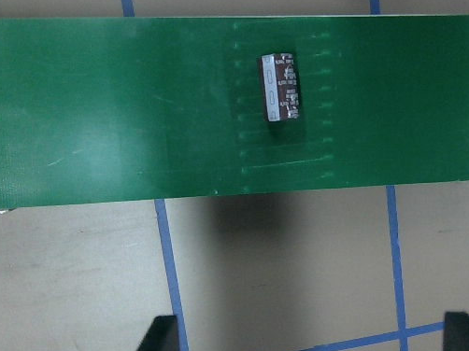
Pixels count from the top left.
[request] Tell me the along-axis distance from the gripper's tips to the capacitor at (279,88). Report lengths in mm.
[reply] That'd be 209 mm.
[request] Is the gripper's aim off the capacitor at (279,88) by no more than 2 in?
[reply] No.
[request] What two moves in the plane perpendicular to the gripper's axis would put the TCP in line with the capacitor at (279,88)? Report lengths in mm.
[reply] Shift 7 mm left and 102 mm up.
